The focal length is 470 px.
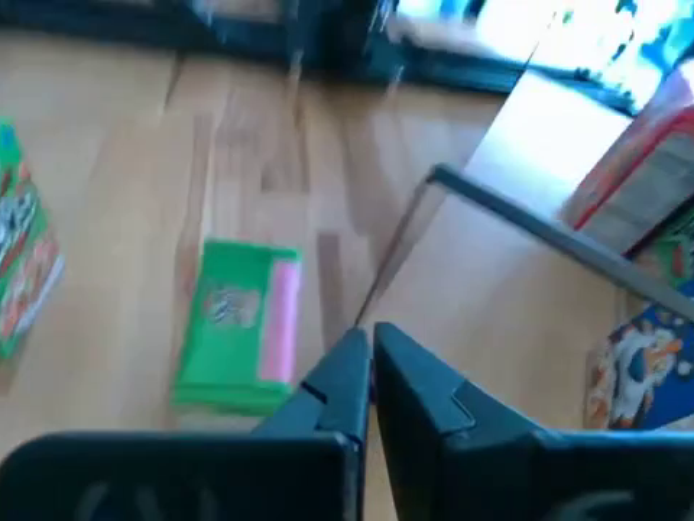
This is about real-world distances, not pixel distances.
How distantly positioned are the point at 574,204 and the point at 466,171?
3.53 inches

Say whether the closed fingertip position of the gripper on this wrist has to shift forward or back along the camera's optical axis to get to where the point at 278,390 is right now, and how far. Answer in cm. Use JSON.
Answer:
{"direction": "forward", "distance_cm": 5.7}

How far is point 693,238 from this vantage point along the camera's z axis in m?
0.29

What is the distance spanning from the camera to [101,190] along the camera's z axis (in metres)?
0.35

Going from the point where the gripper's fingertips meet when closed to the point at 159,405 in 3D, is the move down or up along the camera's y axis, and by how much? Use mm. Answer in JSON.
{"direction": "down", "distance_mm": 66}

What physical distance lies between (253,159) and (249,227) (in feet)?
0.26

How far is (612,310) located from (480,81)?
32.3 cm

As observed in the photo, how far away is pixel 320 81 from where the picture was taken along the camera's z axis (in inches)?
19.72

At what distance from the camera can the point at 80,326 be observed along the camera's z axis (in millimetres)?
284

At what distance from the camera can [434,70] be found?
53.7 centimetres

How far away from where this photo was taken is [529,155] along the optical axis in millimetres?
427

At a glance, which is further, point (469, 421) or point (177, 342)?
point (177, 342)

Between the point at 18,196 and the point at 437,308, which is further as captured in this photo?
the point at 437,308

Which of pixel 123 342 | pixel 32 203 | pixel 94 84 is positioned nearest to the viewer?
pixel 32 203

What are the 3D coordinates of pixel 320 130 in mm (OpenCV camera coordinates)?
(-26, -124, 451)

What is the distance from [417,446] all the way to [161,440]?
0.04 meters

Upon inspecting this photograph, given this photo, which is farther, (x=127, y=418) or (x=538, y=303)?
(x=538, y=303)

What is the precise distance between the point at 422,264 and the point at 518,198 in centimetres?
12.0

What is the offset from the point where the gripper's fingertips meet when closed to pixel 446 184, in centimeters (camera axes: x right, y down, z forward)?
(2.8, -4.5, 5.6)

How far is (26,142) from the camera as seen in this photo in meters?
0.36

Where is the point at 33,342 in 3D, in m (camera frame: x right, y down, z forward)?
(-0.187, 0.049, 0.271)

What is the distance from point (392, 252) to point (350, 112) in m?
0.18

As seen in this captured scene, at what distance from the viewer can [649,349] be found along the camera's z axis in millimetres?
248

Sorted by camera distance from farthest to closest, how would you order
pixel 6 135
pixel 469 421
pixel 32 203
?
pixel 32 203
pixel 6 135
pixel 469 421

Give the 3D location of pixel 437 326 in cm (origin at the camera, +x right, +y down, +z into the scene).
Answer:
(5.6, 4.1, 29.3)

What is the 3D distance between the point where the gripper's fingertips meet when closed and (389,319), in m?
0.18

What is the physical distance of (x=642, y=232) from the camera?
0.33m
